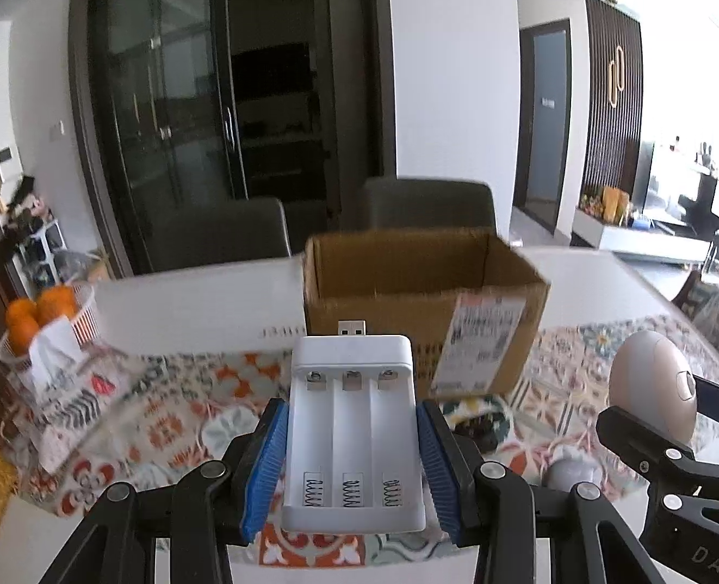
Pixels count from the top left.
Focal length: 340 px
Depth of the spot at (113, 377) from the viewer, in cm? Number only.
35.7
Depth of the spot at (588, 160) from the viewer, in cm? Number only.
214.4
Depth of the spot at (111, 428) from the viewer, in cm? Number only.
32.8
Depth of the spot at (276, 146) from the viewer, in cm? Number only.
286.7
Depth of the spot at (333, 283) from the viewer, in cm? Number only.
43.2
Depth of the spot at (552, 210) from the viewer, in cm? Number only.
327.5
